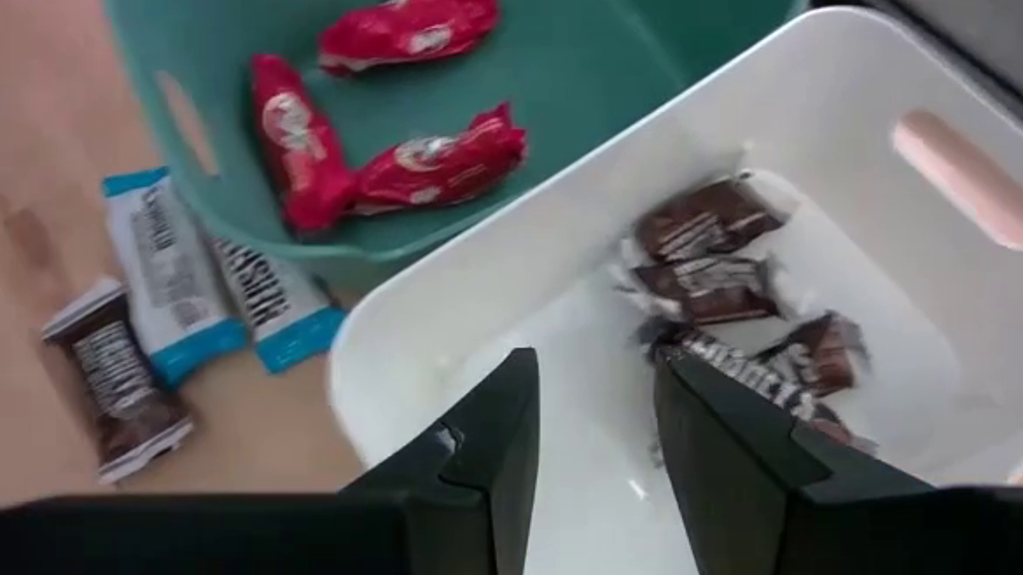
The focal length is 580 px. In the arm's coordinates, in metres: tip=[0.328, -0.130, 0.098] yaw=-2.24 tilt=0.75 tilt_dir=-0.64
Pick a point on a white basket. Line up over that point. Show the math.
White basket: pixel (988, 318)
Spot straight below the gripper: (594, 444)
Offset right in the image: about 0.132 m
Offset up in the image: about 0.037 m
Image right, in the arm's axes = (cos(yaw), sin(yaw)) = (cos(-2.24), sin(-2.24)) = (-0.620, -0.784)
Image up, in the arm's axes = (-sin(yaw), cos(yaw)) = (0.784, -0.620)
Move = offset right * image right + offset up * image up = 0.132 * (-0.620, -0.784) + 0.037 * (0.784, -0.620) = (-0.053, -0.126) m
New position = tip + move = (0.328, -0.130) + (-0.053, -0.126) = (0.275, -0.256) m
Distance to move = sqrt((-0.053)^2 + (-0.126)^2) = 0.137 m
Lined up before the move (within 0.02 m)? 0.137 >= 0.02, so no
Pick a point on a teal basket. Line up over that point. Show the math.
Teal basket: pixel (607, 39)
Spot straight below the gripper: (594, 444)
Offset right in the image: about 0.011 m
Offset up in the image: about 0.182 m
Image right, in the arm's axes = (cos(yaw), sin(yaw)) = (cos(-2.24), sin(-2.24)) = (-0.620, -0.784)
Image up, in the arm's axes = (-sin(yaw), cos(yaw)) = (0.784, -0.620)
Move = offset right * image right + offset up * image up = 0.011 * (-0.620, -0.784) + 0.182 * (0.784, -0.620) = (0.136, -0.121) m
New position = tip + move = (0.328, -0.130) + (0.136, -0.121) = (0.464, -0.251) m
Distance to move = sqrt(0.136^2 + (-0.121)^2) = 0.182 m
Lined up before the move (within 0.02 m)? 0.182 >= 0.02, so no
